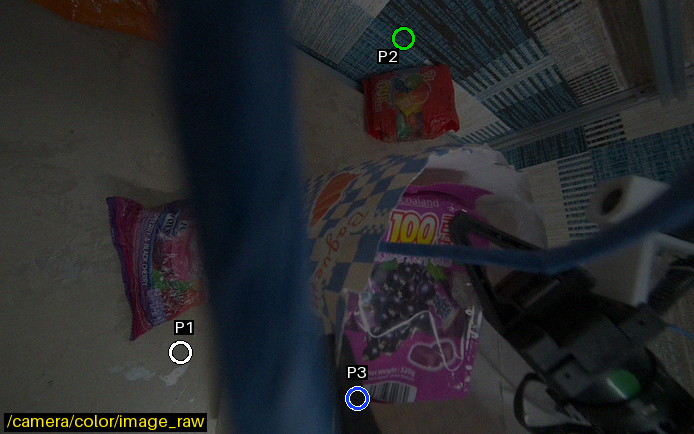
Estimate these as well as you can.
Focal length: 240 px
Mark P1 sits 276 mm from the camera.
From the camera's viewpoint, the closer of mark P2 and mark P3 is mark P3.
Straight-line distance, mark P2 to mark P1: 570 mm.
